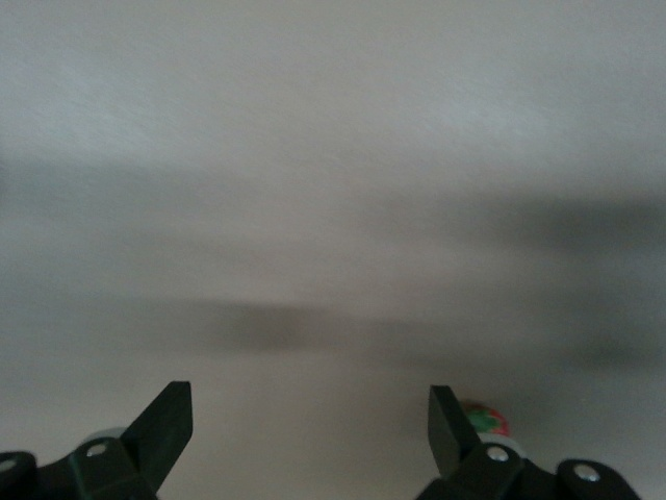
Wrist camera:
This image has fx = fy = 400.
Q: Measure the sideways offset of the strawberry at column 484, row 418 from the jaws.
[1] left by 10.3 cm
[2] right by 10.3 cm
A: [2] right by 10.3 cm
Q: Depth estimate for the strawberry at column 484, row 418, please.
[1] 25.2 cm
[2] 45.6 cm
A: [1] 25.2 cm
